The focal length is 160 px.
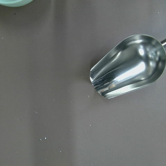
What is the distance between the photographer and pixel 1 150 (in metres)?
0.36

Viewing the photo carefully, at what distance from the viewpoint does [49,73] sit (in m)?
0.35

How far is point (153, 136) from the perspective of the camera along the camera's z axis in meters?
0.34

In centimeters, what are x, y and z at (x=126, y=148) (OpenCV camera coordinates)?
(9.5, 14.1, 34.6)

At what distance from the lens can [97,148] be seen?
1.146 feet

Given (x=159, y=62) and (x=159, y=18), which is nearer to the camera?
(x=159, y=62)

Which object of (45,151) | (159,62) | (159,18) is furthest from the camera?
(45,151)

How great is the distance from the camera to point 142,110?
341 millimetres

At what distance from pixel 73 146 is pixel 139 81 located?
19.8 cm

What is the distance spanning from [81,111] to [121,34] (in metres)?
0.18

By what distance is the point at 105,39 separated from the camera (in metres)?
0.34

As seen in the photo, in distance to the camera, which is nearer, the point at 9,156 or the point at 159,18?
the point at 159,18

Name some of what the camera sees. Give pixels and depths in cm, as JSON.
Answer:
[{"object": "shiny steel scoop", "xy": [127, 65], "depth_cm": 30.7}]

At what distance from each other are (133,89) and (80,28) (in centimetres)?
16.6

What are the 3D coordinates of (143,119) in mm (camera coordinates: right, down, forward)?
(129, 79, 341)

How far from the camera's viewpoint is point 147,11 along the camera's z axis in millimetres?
331

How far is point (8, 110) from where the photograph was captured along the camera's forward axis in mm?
354

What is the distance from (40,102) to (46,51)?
0.362 ft
